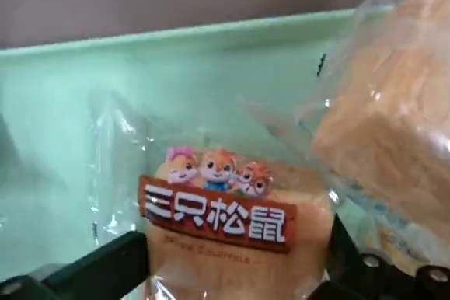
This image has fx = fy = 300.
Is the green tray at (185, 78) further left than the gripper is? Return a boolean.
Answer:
True
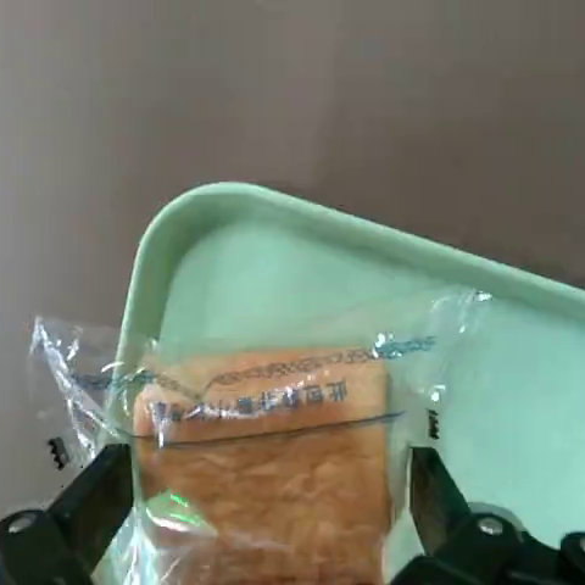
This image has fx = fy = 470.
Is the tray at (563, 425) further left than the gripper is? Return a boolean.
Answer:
False
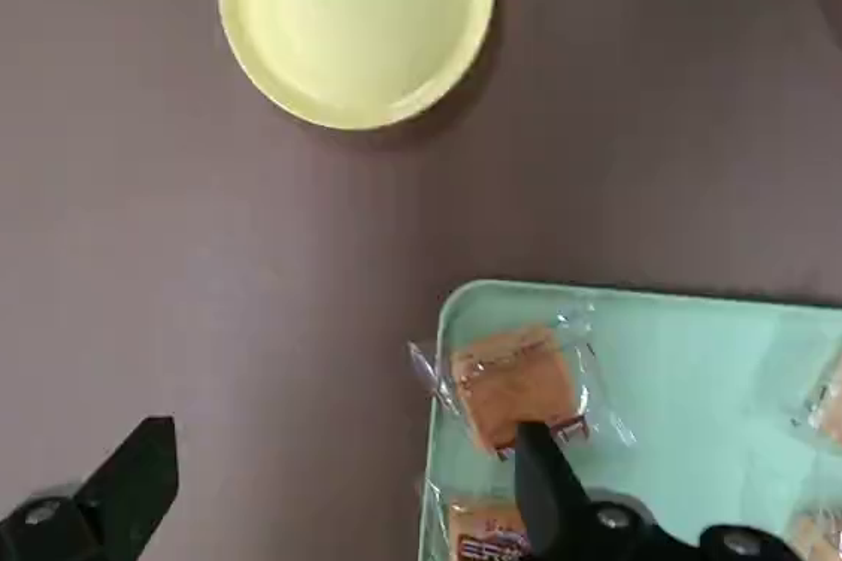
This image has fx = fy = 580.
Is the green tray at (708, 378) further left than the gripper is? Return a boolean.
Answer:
False
